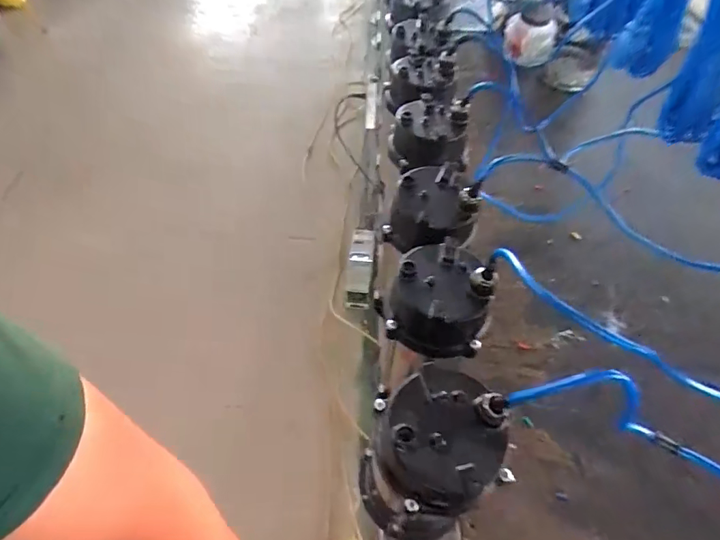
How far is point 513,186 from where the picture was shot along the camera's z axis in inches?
35.41

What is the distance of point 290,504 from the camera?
4.175 feet

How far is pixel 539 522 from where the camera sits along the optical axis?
1.919ft

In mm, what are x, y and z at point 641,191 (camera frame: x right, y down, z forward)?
(514, -144, 805)

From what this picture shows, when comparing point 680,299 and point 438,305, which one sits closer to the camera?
point 438,305

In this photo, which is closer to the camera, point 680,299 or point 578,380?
point 578,380

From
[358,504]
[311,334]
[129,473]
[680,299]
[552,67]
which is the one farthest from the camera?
[311,334]

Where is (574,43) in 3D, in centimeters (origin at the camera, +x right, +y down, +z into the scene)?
(52.9, -55.8, 109.0)

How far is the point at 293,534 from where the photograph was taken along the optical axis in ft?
4.007

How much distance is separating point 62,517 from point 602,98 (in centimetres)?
117.3

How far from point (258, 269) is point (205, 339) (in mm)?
349

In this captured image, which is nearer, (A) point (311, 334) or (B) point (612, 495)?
(B) point (612, 495)

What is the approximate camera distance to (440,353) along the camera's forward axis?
501mm

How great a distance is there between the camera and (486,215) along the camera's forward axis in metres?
0.868

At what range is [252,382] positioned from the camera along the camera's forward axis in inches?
63.39

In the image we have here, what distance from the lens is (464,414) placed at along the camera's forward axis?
0.411 m

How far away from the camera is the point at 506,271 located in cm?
73.2

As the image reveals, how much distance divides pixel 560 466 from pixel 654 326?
13.56 inches

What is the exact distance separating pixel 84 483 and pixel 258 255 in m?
1.643

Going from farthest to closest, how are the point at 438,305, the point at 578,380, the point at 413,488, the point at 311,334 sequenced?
the point at 311,334
the point at 438,305
the point at 413,488
the point at 578,380

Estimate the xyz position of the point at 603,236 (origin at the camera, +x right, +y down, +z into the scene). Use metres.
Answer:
(0.458, -0.064, 0.833)

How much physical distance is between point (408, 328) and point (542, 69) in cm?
94.5

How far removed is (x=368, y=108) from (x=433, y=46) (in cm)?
80.2
